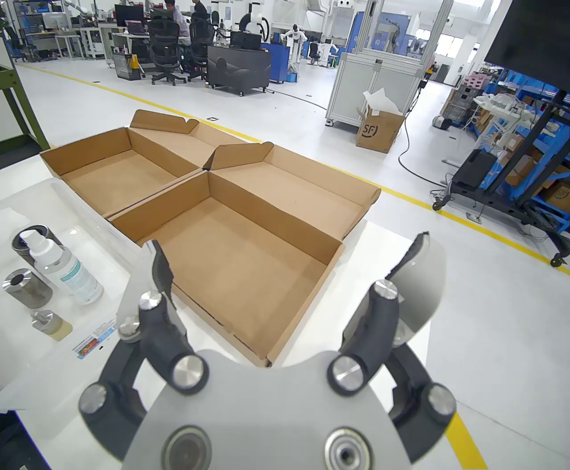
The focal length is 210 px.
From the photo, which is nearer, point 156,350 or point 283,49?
point 156,350

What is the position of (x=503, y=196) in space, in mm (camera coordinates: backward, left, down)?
(-1680, -1955, -266)

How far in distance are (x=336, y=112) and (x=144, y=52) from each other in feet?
12.215

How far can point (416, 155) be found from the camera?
94.44 inches

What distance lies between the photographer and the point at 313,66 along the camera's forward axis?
5956 mm

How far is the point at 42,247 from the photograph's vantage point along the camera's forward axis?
0.229 meters

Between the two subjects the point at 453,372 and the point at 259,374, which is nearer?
the point at 259,374

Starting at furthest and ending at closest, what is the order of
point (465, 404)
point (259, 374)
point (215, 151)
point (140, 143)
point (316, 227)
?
1. point (465, 404)
2. point (140, 143)
3. point (215, 151)
4. point (316, 227)
5. point (259, 374)

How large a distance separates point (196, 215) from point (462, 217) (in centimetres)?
207.8

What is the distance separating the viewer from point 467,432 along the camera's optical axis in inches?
27.47

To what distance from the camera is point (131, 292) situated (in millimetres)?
91

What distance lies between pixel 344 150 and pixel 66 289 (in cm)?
241.8

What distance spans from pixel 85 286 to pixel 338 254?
0.370 meters

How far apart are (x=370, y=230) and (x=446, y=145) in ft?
11.073

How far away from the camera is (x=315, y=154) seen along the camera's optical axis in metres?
2.107

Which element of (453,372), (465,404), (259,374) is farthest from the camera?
(453,372)

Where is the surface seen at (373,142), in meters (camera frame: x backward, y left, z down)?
(-2.279, -1.053, -0.931)

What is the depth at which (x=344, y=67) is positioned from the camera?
7.464 feet

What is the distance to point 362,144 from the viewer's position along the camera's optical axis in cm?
233.0

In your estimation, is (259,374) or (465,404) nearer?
(259,374)

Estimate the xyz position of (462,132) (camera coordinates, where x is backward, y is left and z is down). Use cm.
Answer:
(-345.6, -323.8, -165.4)

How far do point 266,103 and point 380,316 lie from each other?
370.4cm

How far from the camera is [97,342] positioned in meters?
0.274
